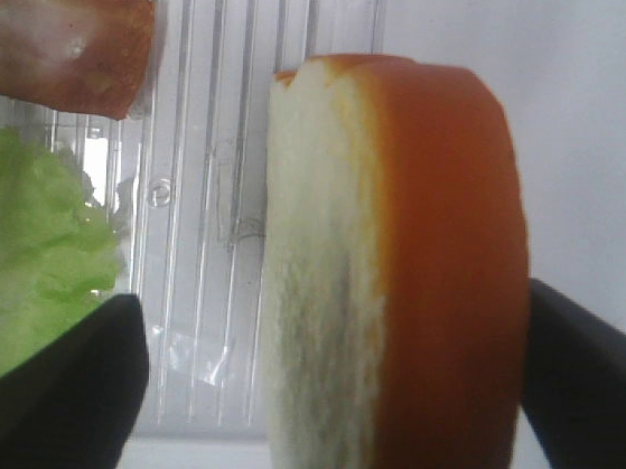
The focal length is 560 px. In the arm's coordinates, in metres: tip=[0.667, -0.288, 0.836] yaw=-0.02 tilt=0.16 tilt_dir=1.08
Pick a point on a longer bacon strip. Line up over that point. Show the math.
Longer bacon strip: pixel (64, 46)
Spot straight below the gripper: (320, 325)
Offset right in the picture ≈ -0.078 m
Offset up in the picture ≈ 0.058 m
Picture right, in the arm's axes = (cos(yaw), sin(yaw)) = (cos(-0.02), sin(-0.02)) = (1.000, -0.020)
Picture up, in the arm's axes = (-sin(yaw), cos(yaw)) = (0.020, 1.000)
Move = offset right × picture right + offset up × picture up = -0.078 × (1.000, -0.020) + 0.058 × (0.020, 1.000) = (-0.077, 0.060) m
Target = tip + move = (0.667, -0.288) + (-0.077, 0.060) = (0.590, -0.228) m
Distance to move = √((-0.077)² + 0.060²) = 0.098 m
Lined up before the move (within 0.02 m)? 0.098 ≥ 0.02, so no
